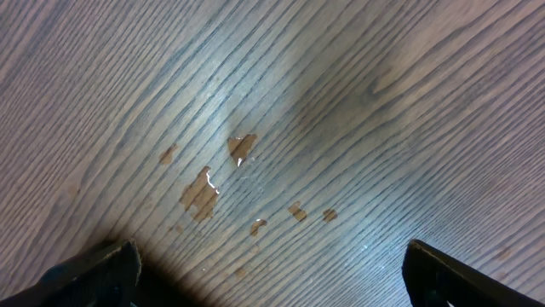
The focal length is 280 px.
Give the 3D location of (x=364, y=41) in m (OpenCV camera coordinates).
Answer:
(0.066, -0.078, 0.193)

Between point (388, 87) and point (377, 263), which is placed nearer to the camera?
point (388, 87)

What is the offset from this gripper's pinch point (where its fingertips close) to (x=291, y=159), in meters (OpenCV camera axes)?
(0.017, -0.030, 0.118)

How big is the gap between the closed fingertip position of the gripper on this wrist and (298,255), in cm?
14.7

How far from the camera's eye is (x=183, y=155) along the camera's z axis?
21.7 cm

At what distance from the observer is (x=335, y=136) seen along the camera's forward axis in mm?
208

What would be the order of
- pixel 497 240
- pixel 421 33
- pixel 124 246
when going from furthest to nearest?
pixel 497 240
pixel 421 33
pixel 124 246

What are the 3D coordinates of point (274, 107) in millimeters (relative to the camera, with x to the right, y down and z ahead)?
(3, -34, 206)

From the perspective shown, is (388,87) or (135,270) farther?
(388,87)

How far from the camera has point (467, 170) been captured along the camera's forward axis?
0.209 m

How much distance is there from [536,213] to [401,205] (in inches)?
4.11

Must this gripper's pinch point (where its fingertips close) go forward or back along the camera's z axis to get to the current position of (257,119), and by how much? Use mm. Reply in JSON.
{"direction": "forward", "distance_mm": 113}

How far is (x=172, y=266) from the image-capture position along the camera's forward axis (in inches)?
9.42

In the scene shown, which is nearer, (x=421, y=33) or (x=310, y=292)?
(x=421, y=33)

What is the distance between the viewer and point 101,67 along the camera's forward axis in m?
0.205

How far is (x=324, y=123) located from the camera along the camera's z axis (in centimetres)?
20.6

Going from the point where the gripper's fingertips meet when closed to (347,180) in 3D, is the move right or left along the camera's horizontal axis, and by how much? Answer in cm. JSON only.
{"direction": "right", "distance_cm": 6.0}

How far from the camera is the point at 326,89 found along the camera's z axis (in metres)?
0.201

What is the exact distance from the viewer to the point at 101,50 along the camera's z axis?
0.665 feet

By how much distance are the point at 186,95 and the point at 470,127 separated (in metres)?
0.212

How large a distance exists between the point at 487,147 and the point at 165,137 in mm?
244

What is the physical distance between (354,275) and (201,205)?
0.141 metres

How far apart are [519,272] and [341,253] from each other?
14.6 cm

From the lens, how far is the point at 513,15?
0.185m

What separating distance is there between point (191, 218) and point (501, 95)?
9.94 inches

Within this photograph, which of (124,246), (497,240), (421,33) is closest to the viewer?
(124,246)

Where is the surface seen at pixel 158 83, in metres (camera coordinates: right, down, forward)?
(-0.083, -0.051, 0.206)
